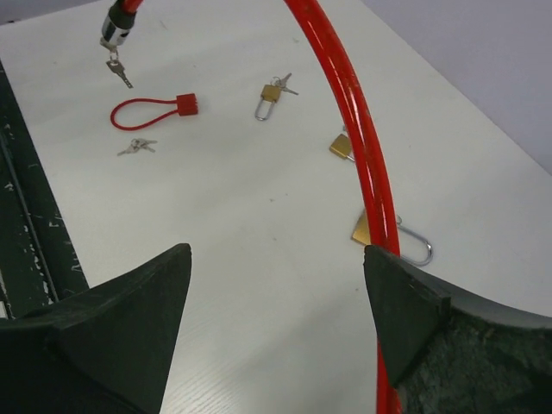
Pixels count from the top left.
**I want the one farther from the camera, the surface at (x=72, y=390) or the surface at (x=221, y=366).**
The surface at (x=221, y=366).

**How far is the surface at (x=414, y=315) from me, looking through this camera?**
9.3 cm.

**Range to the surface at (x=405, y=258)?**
47.1 cm.

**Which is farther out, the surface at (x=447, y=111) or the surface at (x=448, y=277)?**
The surface at (x=447, y=111).

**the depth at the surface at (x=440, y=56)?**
63.3 cm.

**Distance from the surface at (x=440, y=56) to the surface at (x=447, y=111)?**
11.7 cm.

